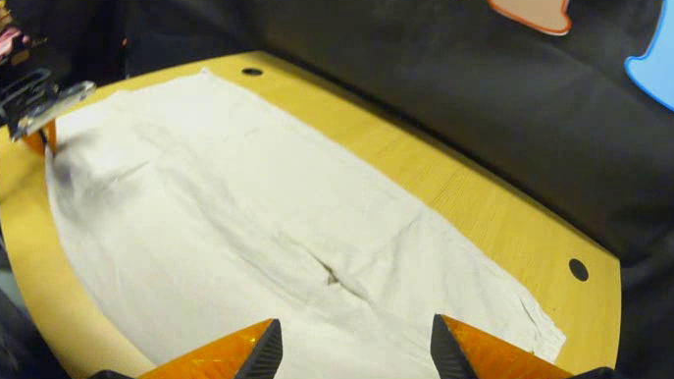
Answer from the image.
Operator: What depth does the camera see pixel (478, 53) at? In inches, please.
Robot: 15.2
Operator: What depth does the camera see pixel (185, 169) at? In inches, please.
Robot: 14.3
Operator: What depth does the camera see pixel (442, 218) at? In inches, please.
Robot: 15.0
